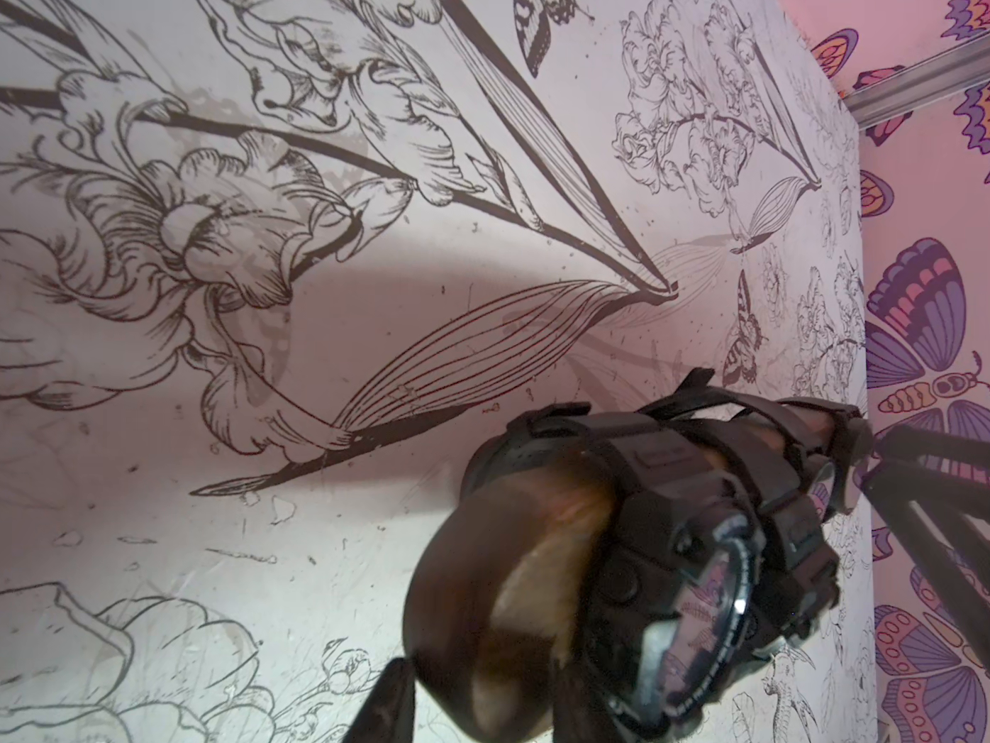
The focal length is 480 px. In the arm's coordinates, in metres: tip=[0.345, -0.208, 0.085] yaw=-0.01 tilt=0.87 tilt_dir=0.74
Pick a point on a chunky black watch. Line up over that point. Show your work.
Chunky black watch: at (712, 580)
Spot straight below the gripper: (489, 687)
Error right in the picture ≈ 0.034 m
Error up in the picture ≈ 0.019 m
Picture right, in the arm's axes = (cos(yaw), sin(yaw)) = (cos(-0.01), sin(-0.01)) = (1.000, -0.010)
Picture up, in the arm's axes = (-sin(yaw), cos(yaw)) = (0.010, 1.000)
Move = error right * picture right + error up * picture up = 0.034 * (1.000, -0.010) + 0.019 * (0.010, 1.000) = (0.034, 0.019) m
Goal = tip + move = (0.345, -0.208) + (0.034, 0.019) = (0.379, -0.189) m
Length of the move = sqrt(0.034^2 + 0.019^2) = 0.039 m
Already lined up (within 0.02 m)? 0.039 >= 0.02, so no
